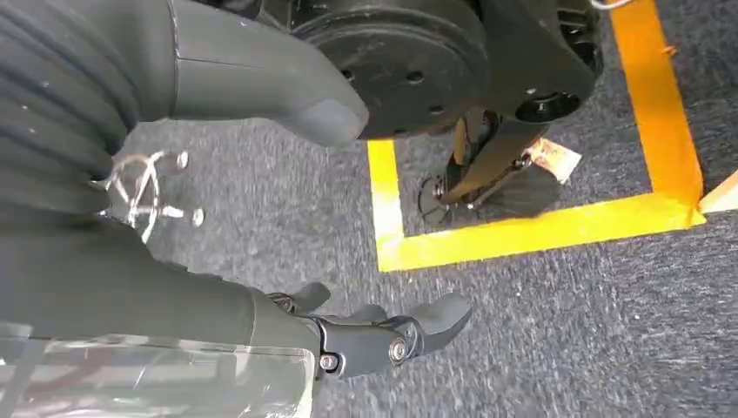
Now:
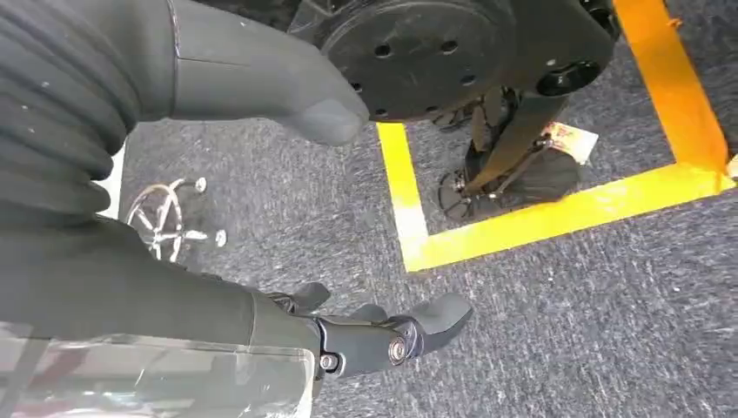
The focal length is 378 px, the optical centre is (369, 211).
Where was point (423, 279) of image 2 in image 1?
[395, 280]
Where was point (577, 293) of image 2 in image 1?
[542, 310]
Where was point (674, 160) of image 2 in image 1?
[651, 190]
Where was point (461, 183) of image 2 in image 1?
[441, 190]
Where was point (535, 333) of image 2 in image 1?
[497, 346]
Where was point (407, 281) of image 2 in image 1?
[379, 281]
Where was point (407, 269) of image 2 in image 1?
[380, 269]
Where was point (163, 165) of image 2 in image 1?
[145, 136]
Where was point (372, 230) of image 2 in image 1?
[349, 225]
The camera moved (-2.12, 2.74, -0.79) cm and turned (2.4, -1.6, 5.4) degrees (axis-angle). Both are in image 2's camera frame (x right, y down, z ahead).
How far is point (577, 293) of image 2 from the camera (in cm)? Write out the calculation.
In image 1: (542, 310)
Lens distortion: small
Without the rotation = (542, 310) rotated by (-2.4, 1.6, -5.4) degrees = (567, 311)
Shift in y = 311 - 293 = 18 px
Pixels from centre = 311 - 211 = 100 px
Depth = (focal length * move down - pixels from centre * move ahead) / shift = (378 * 2.74 - 100 * (-0.79)) / 18 = (1035.72 - (-79)) / 18 = 1114.72 / 18 = 61.9 cm
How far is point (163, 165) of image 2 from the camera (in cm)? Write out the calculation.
In image 1: (145, 136)
Lens distortion: small
Without the rotation = (145, 136) rotated by (-2.4, 1.6, -5.4) degrees = (155, 174)
Shift in y = 174 - 165 = 9 px, too small to triangulate
Estimated depth ~ 128.2 cm
